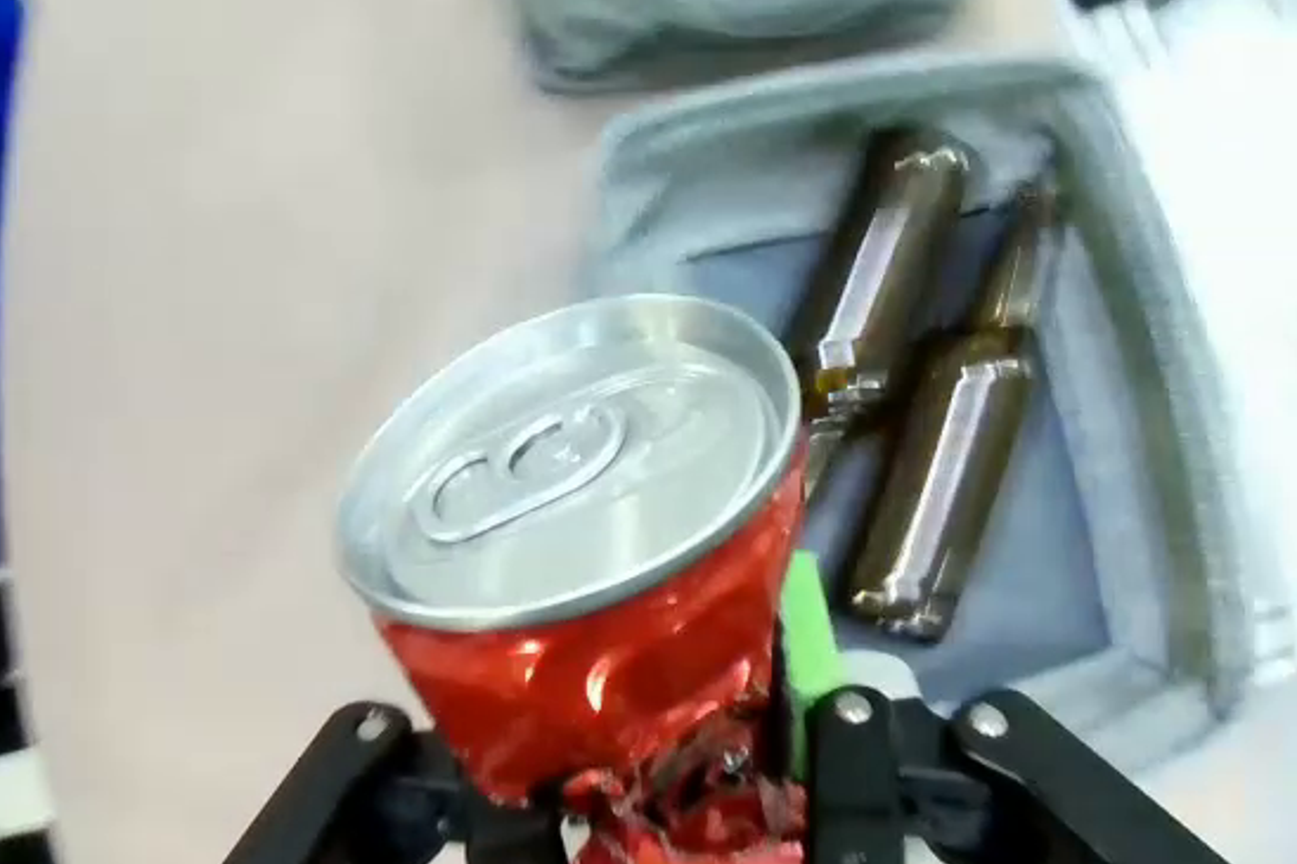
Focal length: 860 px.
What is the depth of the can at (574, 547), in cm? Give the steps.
Real span ≈ 4.8 cm
Endpoints: (395, 655), (799, 412)
Span in pixels = √((799 − 395)² + (655 − 412)²) = 471 px
Distance from the camera = focal length × real span ÷ span in pixels = 860 × 4.8 ÷ 471 = 8.8 cm
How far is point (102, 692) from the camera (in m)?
0.368
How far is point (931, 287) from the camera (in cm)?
32.4
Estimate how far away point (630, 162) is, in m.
0.328
